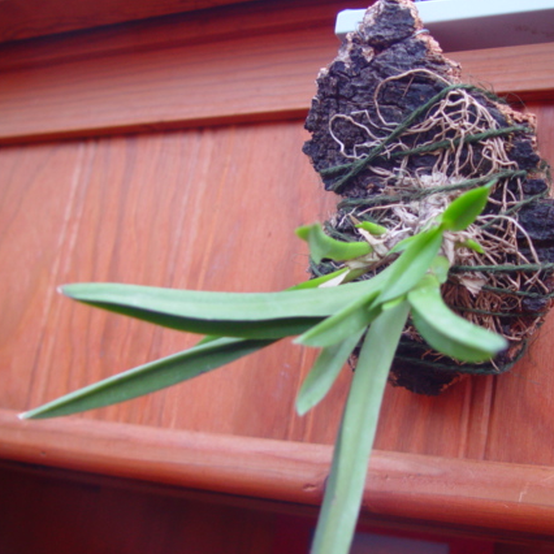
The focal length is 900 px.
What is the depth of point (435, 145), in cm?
46.8
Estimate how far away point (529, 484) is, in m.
0.477
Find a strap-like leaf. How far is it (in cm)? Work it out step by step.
Pixel: (224, 306)
Edge pixels: (63, 293), (377, 288)
Apparent span = sqrt((377 - 63)^2 + (293 - 288)^2) = 314 px
True span: about 13.0 cm
Distance from the camera = focal length * true span / apparent span = 900 * 13.0 / 314 = 37.3 cm
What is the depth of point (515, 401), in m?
0.518
